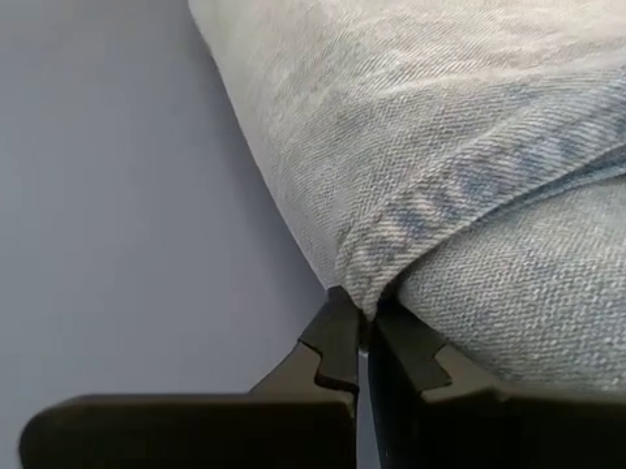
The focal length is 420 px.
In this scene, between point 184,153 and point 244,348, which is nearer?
point 244,348

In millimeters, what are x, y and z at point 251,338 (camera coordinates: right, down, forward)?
(-21, 35, 142)

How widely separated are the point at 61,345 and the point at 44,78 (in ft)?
0.54

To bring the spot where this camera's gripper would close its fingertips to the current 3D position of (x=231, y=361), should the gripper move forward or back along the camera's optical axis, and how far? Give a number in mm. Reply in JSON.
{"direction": "forward", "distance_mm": 28}

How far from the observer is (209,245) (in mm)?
164

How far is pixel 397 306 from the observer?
0.09m

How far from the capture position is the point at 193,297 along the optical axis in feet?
0.50

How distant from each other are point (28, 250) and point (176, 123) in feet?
0.28

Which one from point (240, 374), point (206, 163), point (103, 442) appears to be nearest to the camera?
point (103, 442)

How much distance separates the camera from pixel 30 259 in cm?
16.4

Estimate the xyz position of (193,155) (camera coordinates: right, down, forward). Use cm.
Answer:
(-5.5, -3.6, 19.4)

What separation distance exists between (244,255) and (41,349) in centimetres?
7.6

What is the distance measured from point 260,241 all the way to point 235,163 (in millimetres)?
45

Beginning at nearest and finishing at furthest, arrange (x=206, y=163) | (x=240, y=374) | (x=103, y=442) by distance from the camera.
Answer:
(x=103, y=442) < (x=240, y=374) < (x=206, y=163)

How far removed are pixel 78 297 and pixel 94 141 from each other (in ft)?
0.28

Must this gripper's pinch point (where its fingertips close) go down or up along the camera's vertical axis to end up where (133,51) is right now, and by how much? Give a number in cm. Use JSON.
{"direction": "up", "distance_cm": 12.6}

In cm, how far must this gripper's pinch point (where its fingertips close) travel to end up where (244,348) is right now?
4.9

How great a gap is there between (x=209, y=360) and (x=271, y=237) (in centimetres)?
5.2

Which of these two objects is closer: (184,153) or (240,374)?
(240,374)

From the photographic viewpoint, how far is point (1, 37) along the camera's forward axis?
0.845ft

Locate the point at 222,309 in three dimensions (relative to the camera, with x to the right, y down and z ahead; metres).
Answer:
(-0.032, 0.026, 0.148)

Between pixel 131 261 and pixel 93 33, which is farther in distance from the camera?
pixel 93 33

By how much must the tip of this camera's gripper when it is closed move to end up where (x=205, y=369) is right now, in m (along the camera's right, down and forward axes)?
(-0.046, 0.025, 0.027)

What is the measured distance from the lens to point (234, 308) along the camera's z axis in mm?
149

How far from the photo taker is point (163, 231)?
0.555 ft

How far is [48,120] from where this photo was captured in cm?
21.1

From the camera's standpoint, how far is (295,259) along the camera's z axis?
6.31 inches
